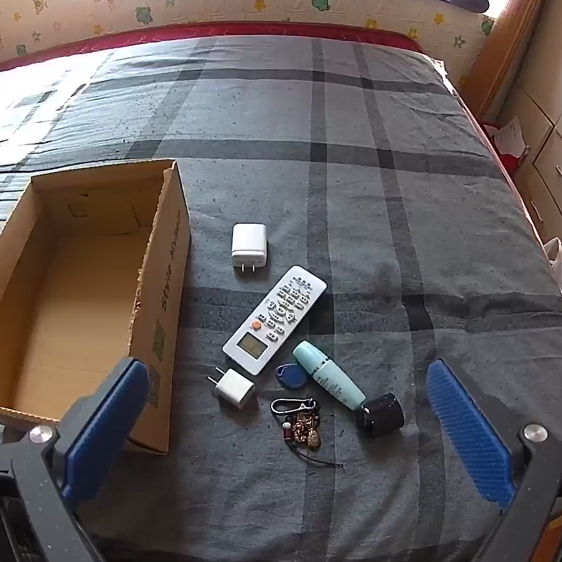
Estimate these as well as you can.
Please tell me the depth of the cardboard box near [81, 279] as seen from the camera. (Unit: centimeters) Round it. Around 40 cm.
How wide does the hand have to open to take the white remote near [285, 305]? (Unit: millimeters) Looks like 46 mm.
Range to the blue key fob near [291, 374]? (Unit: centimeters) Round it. Estimated at 34 cm.
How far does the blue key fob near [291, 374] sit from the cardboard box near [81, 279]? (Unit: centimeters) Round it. Around 29 cm, point to point.
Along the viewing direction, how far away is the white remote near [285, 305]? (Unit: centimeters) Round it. Looks like 38 cm.
